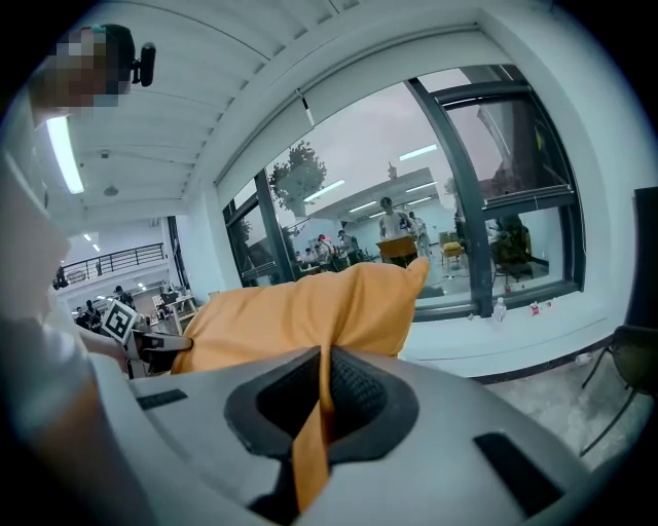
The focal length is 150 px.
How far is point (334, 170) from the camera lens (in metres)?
1.17

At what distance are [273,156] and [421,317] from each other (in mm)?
1775

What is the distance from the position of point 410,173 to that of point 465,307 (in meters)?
1.01

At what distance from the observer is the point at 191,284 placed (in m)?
2.47

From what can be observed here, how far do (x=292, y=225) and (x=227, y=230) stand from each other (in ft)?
3.32

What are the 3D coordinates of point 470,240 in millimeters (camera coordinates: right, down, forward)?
(880, -175, 773)

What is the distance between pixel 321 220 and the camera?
54.73 inches

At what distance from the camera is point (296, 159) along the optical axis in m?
1.27

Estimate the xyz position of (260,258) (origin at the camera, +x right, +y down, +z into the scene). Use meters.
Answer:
(-0.820, -0.122, 1.750)

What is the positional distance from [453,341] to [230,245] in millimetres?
2417

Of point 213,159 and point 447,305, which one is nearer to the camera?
point 447,305

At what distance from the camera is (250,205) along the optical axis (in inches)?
59.77

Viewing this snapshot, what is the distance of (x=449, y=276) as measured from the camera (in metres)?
1.01

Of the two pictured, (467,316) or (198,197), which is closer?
(467,316)

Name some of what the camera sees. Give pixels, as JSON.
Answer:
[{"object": "pillow", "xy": [315, 433]}]

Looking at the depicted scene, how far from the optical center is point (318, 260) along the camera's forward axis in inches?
60.14

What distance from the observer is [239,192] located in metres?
1.50

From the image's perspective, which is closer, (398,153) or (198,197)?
(398,153)
